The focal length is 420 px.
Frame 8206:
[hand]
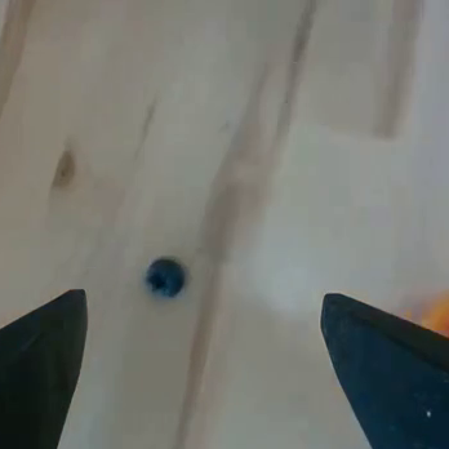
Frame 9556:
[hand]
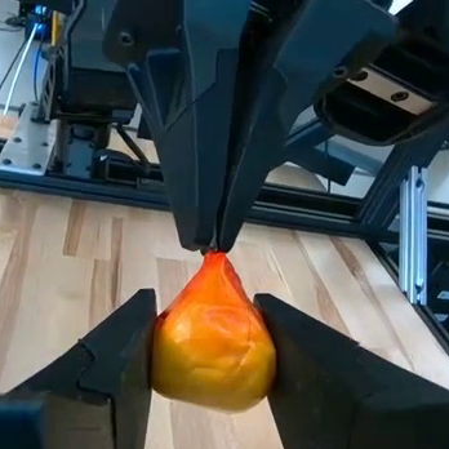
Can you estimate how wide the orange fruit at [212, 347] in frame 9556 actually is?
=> 2.4 cm
